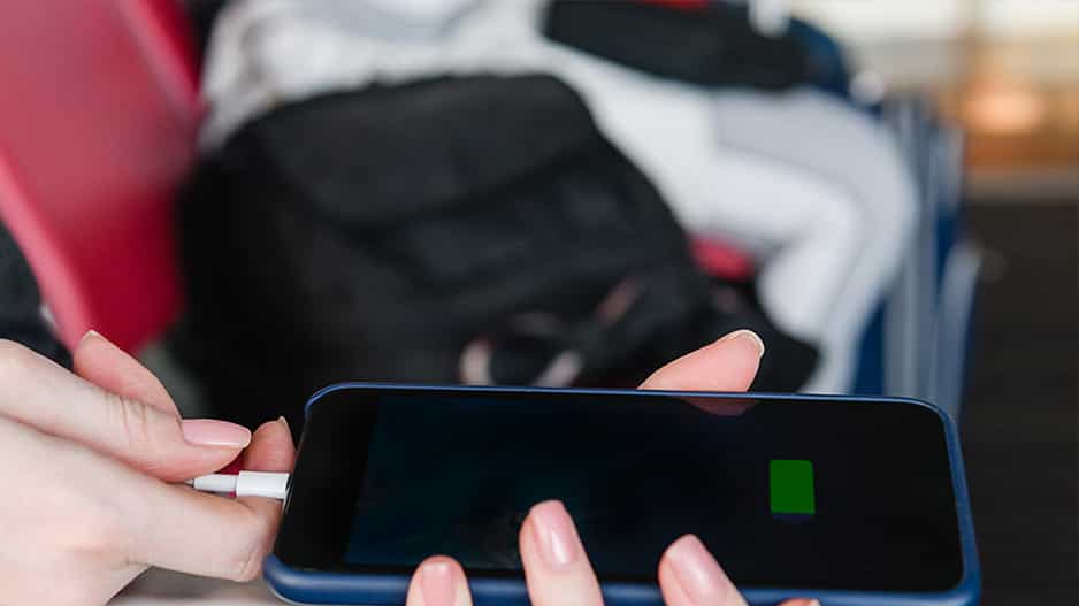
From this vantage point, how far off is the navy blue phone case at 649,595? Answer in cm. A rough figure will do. 42 centimeters
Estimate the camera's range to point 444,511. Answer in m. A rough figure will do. 0.45 meters
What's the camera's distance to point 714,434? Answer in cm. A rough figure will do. 45 centimeters
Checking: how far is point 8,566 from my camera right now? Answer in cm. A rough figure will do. 41 centimeters
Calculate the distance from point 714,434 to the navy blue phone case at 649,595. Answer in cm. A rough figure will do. 5 centimeters
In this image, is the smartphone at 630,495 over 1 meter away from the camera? No
